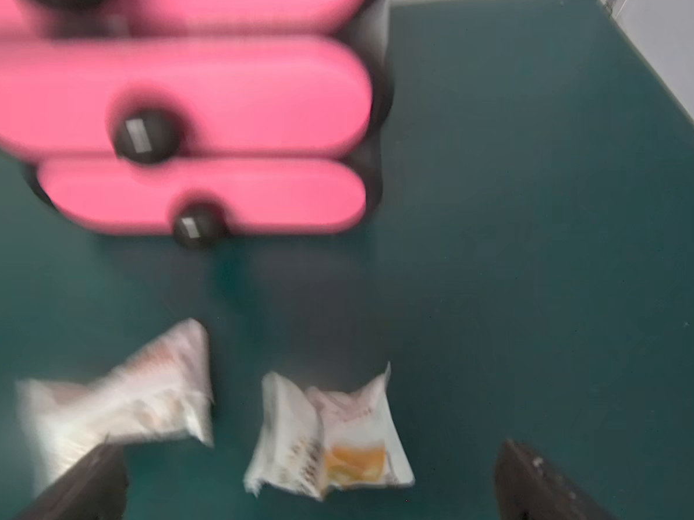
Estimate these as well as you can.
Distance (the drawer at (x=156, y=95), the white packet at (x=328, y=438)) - 15.8 cm.
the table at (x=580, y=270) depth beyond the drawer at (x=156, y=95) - 9.4 cm.
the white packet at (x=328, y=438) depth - 17.7 cm.
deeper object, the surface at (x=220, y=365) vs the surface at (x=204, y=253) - The surface at (x=204, y=253).
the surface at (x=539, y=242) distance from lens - 25.7 cm.
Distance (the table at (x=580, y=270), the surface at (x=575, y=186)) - 6.2 cm.
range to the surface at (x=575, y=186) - 28.0 cm.
